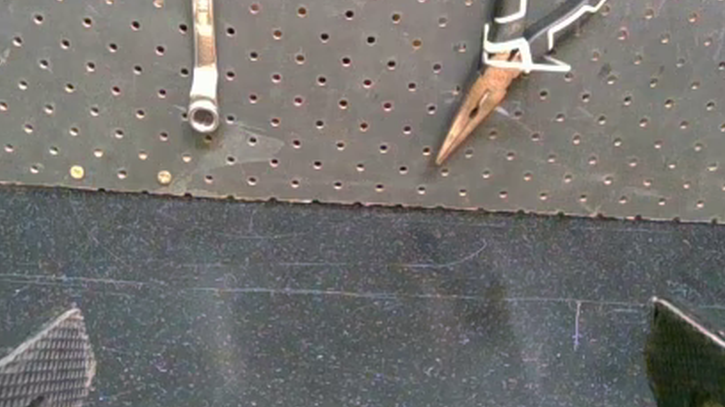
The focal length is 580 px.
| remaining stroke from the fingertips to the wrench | 0.227 m. |
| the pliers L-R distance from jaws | 0.073 m right. |
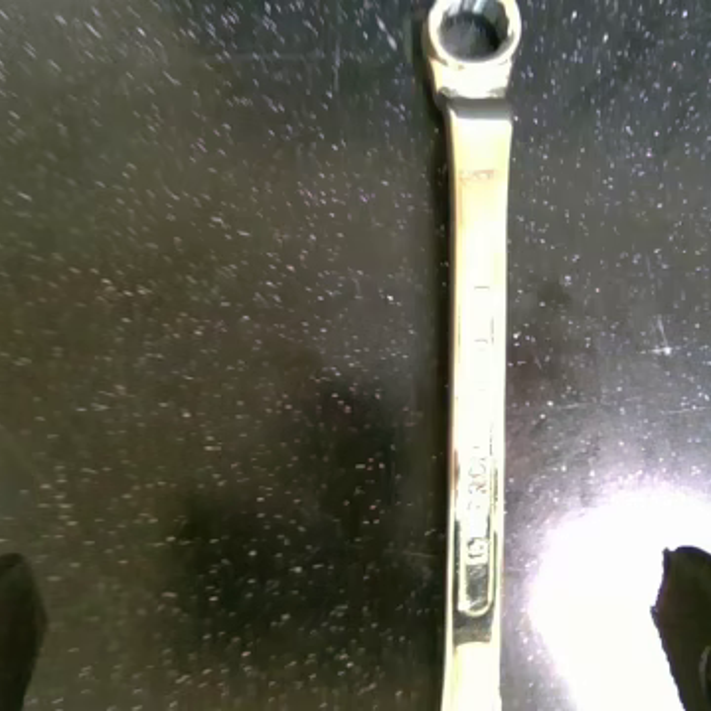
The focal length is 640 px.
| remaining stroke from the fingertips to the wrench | 0.080 m. |
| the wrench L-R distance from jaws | 0.027 m right. |
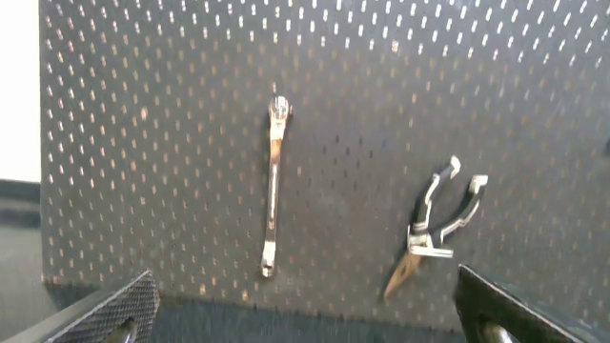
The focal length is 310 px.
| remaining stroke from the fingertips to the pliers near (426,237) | 0.206 m. |
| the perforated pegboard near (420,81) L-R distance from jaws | 0.112 m right. |
